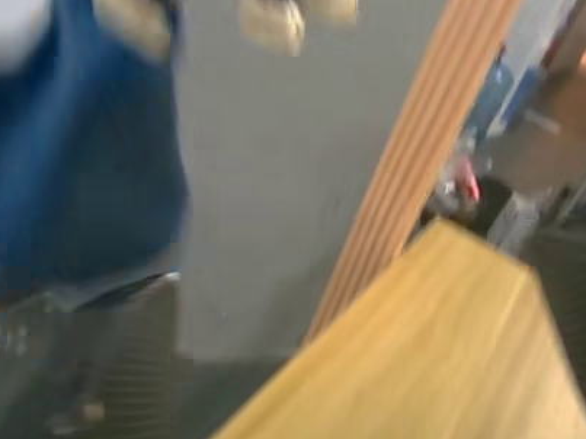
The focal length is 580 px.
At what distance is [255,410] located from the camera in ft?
1.031

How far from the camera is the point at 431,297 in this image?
0.443 meters

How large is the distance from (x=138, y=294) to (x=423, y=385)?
0.296 metres

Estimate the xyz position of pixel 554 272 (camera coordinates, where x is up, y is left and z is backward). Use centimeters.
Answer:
(-1.1, -5.2, -11.4)

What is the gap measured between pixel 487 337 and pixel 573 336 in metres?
0.334

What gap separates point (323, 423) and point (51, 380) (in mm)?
260

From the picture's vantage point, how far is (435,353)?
39.3cm

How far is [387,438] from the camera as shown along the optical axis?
12.85 inches

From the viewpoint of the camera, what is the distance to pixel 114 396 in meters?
0.088

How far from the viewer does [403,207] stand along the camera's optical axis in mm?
554

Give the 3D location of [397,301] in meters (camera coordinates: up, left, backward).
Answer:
(-0.061, -0.077, -0.427)

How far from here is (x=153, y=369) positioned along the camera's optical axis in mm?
107

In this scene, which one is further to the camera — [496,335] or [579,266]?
[496,335]

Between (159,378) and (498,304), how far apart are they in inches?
15.69

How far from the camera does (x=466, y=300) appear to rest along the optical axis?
452 mm

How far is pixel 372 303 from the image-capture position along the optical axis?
0.420 meters

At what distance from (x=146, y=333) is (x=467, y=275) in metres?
0.417

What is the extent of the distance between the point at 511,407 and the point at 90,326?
34.4 cm

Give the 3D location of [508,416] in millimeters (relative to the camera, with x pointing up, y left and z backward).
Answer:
(-126, -138, -363)
